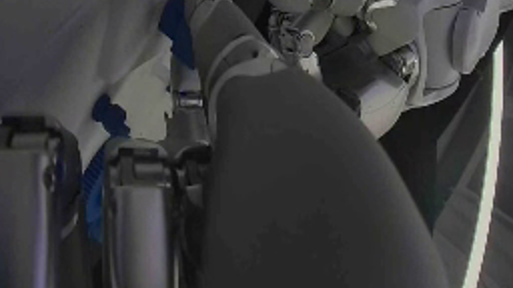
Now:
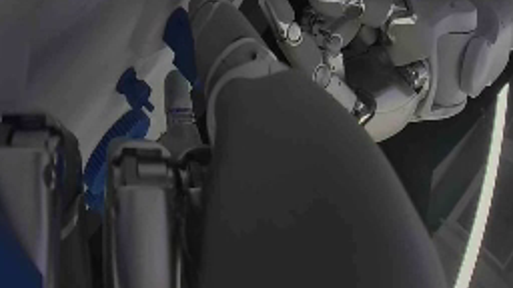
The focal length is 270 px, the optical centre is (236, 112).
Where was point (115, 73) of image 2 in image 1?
[86, 102]
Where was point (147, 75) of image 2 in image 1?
[121, 98]
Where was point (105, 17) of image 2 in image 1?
[64, 53]
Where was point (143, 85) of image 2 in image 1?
[118, 109]
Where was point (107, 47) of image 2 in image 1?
[73, 80]
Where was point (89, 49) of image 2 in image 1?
[54, 85]
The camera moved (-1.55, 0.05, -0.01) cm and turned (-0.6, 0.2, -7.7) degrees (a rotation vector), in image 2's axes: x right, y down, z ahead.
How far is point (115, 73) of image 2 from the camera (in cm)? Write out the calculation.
In image 1: (86, 102)
Lens distortion: too large to triangulate
Depth by eye ≈ 12.9 cm
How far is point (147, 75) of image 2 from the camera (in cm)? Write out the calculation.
In image 1: (121, 98)
Lens distortion: too large to triangulate
Depth by eye ≈ 17.2 cm
